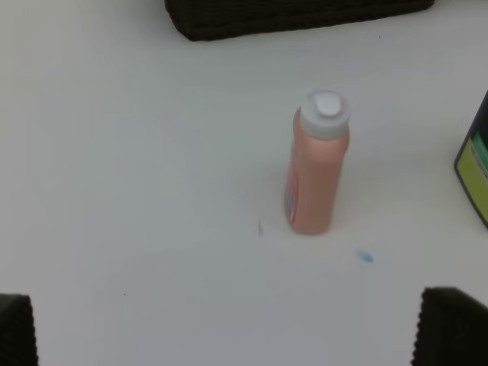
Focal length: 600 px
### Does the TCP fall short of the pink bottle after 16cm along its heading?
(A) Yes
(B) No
A

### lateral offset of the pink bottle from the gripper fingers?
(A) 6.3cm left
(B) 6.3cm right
B

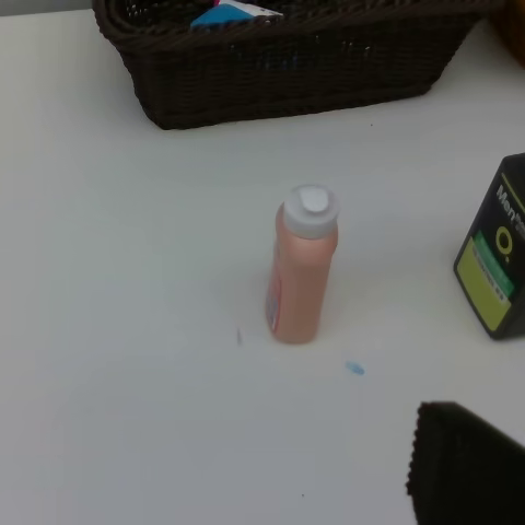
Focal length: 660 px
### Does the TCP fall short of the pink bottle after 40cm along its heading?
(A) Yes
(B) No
B

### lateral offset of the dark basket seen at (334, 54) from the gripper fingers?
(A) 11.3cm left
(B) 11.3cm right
B

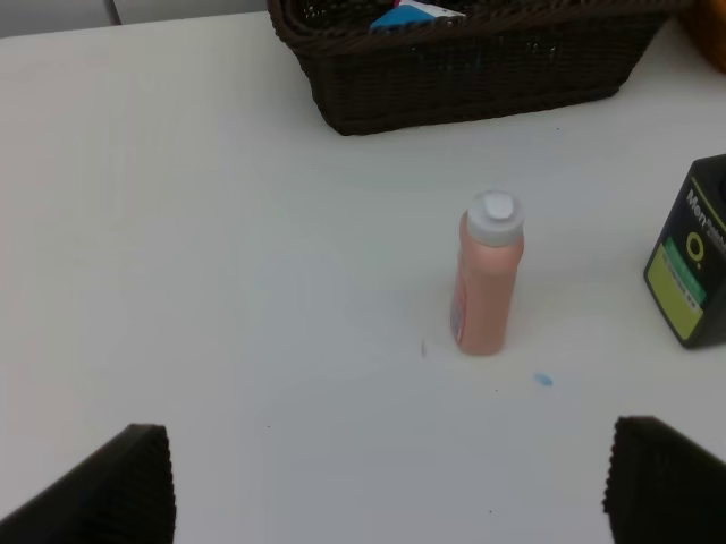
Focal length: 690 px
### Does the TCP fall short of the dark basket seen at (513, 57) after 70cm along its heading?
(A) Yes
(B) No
B

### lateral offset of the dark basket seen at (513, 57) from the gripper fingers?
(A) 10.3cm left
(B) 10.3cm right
B

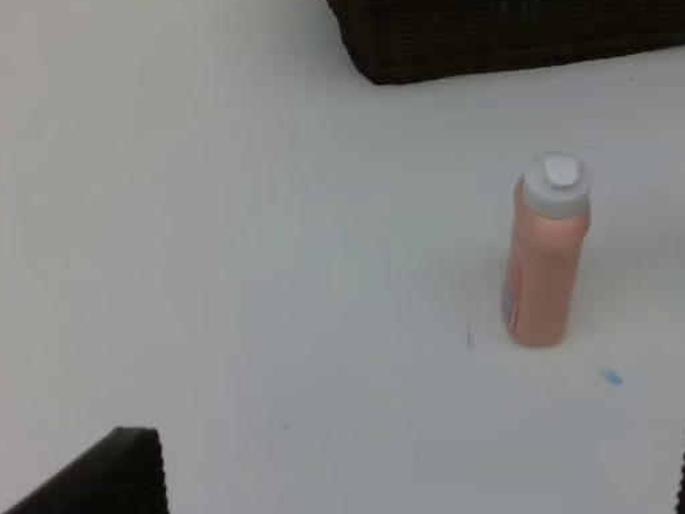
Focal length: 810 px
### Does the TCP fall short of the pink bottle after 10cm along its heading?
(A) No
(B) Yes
B

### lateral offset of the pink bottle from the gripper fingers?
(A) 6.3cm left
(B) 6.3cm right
B

